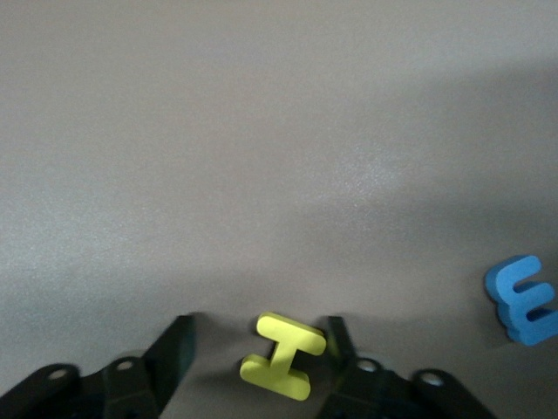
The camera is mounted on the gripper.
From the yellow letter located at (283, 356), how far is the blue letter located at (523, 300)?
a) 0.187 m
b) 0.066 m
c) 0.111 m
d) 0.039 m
c

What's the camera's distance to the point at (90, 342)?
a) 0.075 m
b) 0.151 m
b

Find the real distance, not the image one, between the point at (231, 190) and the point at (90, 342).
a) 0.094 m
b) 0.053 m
a

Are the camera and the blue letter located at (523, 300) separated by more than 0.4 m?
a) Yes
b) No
b

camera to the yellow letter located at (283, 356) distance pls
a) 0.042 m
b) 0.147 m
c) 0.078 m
b

